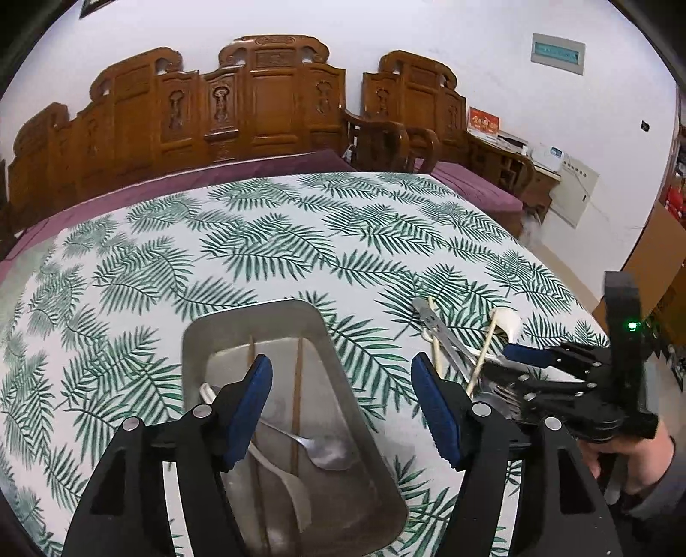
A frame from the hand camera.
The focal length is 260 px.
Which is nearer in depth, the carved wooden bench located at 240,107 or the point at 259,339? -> point at 259,339
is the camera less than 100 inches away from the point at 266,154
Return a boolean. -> true
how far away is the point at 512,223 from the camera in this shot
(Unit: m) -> 1.062
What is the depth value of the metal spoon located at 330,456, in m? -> 0.181
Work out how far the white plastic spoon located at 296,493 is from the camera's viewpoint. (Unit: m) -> 0.152
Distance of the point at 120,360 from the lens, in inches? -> 8.2
